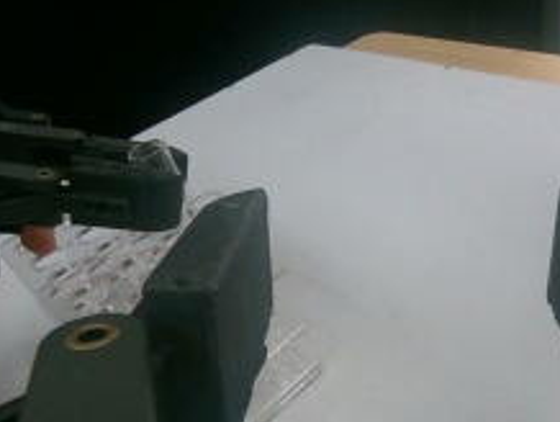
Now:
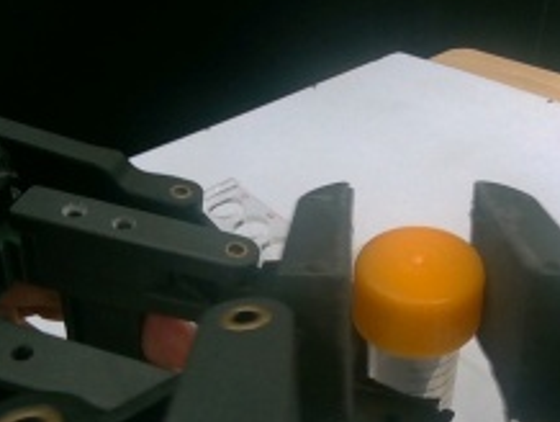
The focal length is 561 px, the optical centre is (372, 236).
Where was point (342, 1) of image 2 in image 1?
[276, 6]
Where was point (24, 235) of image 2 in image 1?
moved
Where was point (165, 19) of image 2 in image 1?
[100, 46]
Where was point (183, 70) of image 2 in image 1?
[126, 93]
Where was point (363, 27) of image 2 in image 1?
[301, 28]
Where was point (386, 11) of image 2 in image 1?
[322, 10]
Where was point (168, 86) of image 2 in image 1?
[112, 110]
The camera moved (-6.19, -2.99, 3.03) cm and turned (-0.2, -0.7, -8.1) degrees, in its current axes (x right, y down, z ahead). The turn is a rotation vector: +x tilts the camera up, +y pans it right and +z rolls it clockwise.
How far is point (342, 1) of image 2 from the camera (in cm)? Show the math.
Same point in image 1: (276, 6)
Lens distortion: small
With the camera's turn undone = (276, 6) rotated by (0.2, 0.7, 8.1) degrees = (316, -7)
Disparity in x = 316 - 342 = -26 px
Pixels from centre = 316 - 372 = -56 px
Depth = (focal length × move right - pixels from centre × move ahead) / disparity = (561 × (-6.19) - (-56) × 3.03) / (-26) = (-3472.59 - (-169.68)) / (-26) = -3302.91 / (-26) = 127.0 cm
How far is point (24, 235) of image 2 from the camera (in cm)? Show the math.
Same point in image 1: it moved, so can't triangulate
Estimated depth ≈ 11.0 cm
